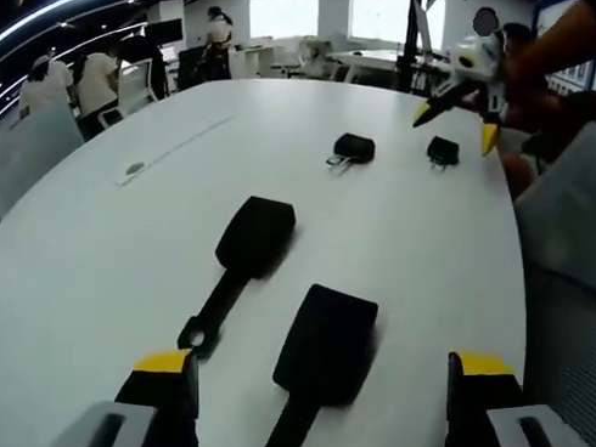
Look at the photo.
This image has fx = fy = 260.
Operator: Tell me the distance from the viewpoint to the spot at pixel (353,419). I need it in cm.
Robot: Approx. 12.5 cm.
Operator: Tell me the distance from the viewpoint to the spot at pixel (282,60). I need it in cm.
Robot: Approx. 415.6 cm.
Operator: Tell me the distance from the viewpoint to the spot at pixel (537,232). I need it in cm.
Robot: Approx. 21.0 cm.
Operator: Tell me the distance from the viewpoint to the spot at pixel (453,117). I need it in cm.
Robot: Approx. 53.2 cm.
Operator: Tell me the distance from the viewpoint to the spot at pixel (488,346). I need it in cm.
Robot: Approx. 14.5 cm.
Operator: Tell me the distance from the viewpoint to the spot at pixel (523,350). I need it in cm.
Robot: Approx. 13.3 cm.
Operator: How far away from the viewer does the spot at pixel (481,276) sit in cm?
Robot: Approx. 19.5 cm.
Operator: Please estimate how far the spot at pixel (353,419) lies from the spot at pixel (481,276). I need it in cm.
Robot: Approx. 17.3 cm.
